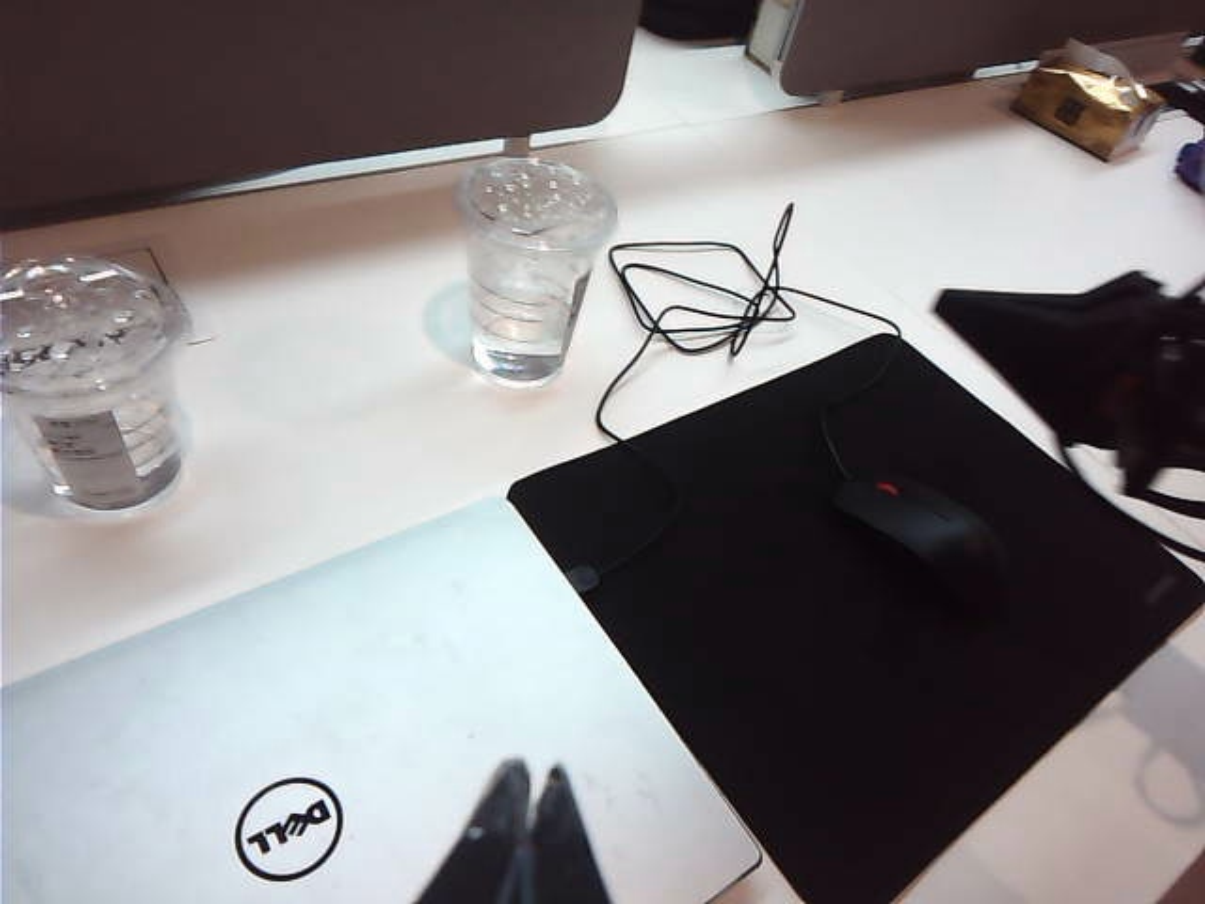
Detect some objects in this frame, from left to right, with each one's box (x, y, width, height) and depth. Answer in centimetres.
1. clear plastic cup: [0, 256, 188, 254], 38.3 cm
2. black computer monitor: [0, 0, 640, 228], 55.1 cm
3. silver Dell laptop: [2, 501, 759, 403], 37.3 cm
4. clear plastic cup: [458, 158, 158, 228], 49.0 cm
5. black mouse pad: [508, 337, 697, 567], 44.2 cm
6. black computer mouse: [834, 478, 171, 132], 49.4 cm
7. gold tissue pack: [1013, 40, 151, 120], 98.6 cm

